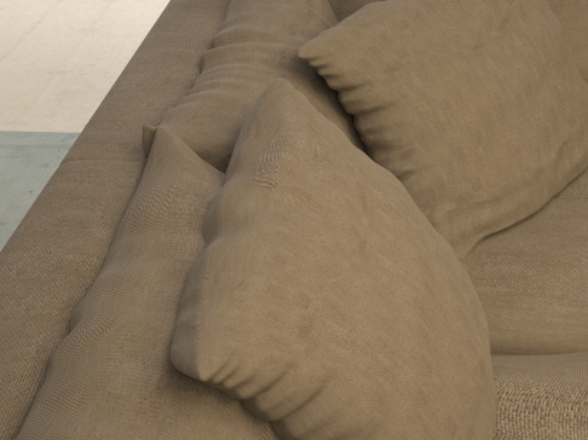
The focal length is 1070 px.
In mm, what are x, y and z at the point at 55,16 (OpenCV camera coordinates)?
(-712, -604, 3178)

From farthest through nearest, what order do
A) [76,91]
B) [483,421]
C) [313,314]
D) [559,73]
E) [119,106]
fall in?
[76,91], [559,73], [119,106], [483,421], [313,314]

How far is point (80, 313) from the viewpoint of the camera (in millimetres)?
1061

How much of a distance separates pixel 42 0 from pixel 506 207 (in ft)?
7.20

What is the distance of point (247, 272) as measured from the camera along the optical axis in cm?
102

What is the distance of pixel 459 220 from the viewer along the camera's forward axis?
1.45 m

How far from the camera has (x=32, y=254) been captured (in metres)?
1.17

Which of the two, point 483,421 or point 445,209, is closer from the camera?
point 483,421

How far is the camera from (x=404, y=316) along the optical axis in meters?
1.10

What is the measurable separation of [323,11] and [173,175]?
495 millimetres

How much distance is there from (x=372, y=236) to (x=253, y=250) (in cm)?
16

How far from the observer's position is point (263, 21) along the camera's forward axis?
1.53m

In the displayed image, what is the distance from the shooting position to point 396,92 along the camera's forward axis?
1.42 m

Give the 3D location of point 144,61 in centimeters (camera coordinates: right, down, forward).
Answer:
(-21, -22, 152)

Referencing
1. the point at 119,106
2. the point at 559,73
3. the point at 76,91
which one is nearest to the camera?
the point at 119,106

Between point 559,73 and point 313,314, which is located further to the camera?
point 559,73

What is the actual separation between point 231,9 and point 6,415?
0.80 metres

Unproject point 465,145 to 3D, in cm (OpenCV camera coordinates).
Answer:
(23, -10, 144)

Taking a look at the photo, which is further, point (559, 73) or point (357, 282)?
point (559, 73)

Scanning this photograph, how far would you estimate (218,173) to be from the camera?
4.10 ft

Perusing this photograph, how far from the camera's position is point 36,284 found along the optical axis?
113cm

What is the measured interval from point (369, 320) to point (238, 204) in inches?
6.9

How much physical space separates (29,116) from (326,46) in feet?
4.83
